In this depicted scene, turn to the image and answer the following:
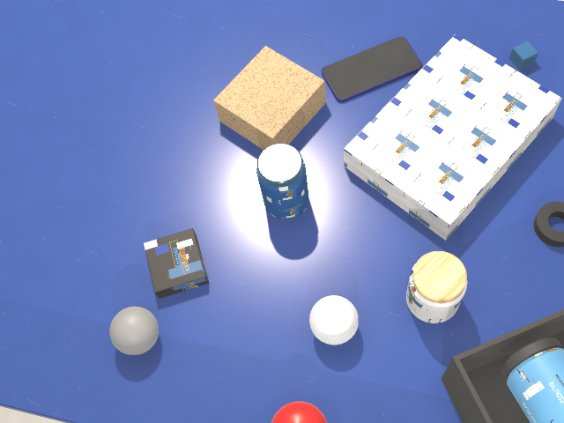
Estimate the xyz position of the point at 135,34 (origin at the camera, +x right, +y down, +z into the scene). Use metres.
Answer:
(-0.260, -0.313, 1.255)

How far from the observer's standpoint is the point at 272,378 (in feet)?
3.183

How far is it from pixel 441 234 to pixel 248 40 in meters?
0.484

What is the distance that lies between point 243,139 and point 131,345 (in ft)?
1.240

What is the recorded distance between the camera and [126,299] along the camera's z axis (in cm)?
103.9

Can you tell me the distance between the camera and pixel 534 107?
1.055 m

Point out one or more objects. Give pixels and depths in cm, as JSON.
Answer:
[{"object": "ball", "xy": [134, 330], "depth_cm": 95.0}]

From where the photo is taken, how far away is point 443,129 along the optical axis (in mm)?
1052

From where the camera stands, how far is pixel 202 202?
1.098 meters

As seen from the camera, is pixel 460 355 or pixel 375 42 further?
pixel 375 42

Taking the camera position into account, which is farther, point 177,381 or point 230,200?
point 230,200

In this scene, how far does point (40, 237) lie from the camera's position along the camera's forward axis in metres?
1.096

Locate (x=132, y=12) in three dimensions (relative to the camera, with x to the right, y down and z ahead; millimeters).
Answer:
(-269, -359, 1278)

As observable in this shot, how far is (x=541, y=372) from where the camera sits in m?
0.824

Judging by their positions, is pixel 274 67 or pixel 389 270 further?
pixel 274 67

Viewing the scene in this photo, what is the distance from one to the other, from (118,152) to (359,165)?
1.290 ft

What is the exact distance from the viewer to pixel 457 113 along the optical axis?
106.2cm

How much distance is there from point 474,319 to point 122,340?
483 millimetres
